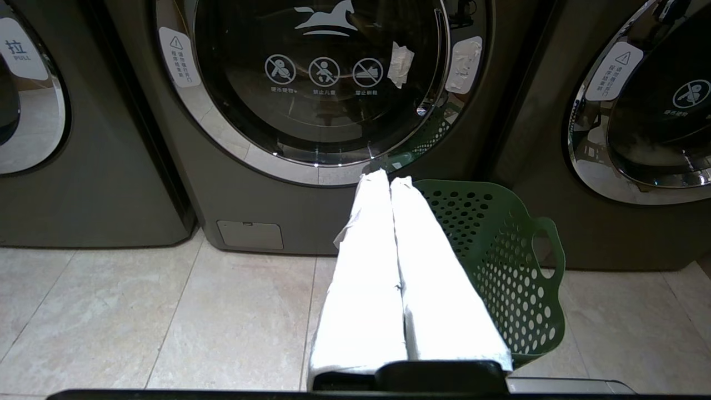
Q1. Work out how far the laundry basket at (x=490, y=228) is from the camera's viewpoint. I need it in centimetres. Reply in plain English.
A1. I'd estimate 84.4 centimetres.

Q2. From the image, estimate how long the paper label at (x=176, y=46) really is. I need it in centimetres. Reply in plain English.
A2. About 9.0 centimetres.

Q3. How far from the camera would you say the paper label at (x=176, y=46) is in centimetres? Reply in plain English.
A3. I'd estimate 56.5 centimetres.

